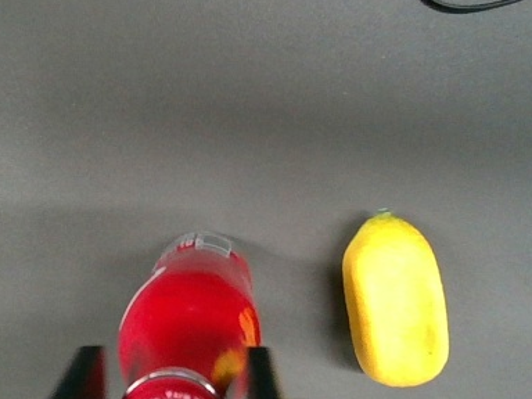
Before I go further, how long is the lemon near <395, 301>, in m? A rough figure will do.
0.08

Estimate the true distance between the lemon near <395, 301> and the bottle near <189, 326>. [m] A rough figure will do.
0.13

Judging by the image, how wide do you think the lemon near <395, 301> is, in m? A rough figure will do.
0.05

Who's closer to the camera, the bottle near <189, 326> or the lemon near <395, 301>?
bottle

